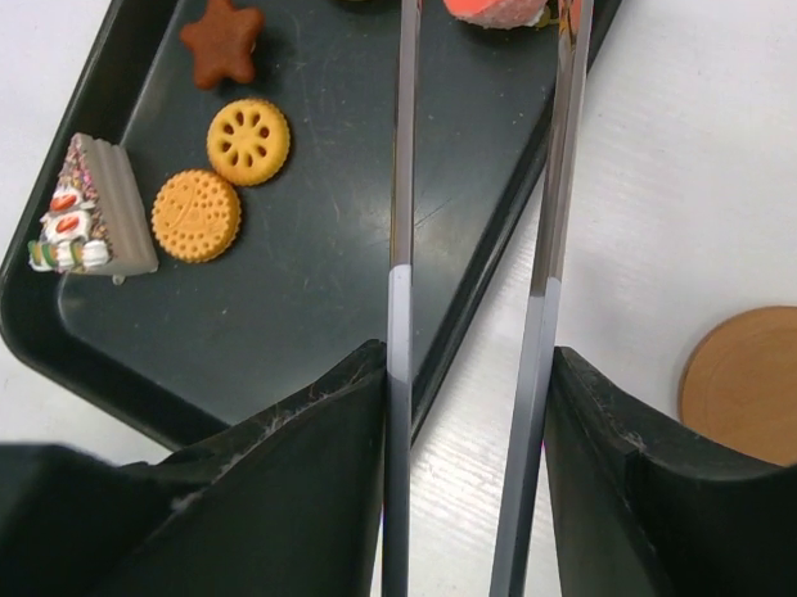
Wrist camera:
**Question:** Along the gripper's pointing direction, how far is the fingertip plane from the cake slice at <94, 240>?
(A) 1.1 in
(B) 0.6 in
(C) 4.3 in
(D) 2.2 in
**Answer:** (C)

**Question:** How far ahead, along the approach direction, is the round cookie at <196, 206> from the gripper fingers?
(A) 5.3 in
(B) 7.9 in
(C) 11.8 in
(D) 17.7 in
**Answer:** (A)

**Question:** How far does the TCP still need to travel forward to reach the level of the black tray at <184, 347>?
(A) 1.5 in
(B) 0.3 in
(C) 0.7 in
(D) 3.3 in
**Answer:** (D)

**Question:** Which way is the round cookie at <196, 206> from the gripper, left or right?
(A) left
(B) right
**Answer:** (A)

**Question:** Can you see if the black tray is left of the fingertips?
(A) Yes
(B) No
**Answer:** (A)

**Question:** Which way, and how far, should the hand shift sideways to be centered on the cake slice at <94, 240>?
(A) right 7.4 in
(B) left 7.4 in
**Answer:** (B)

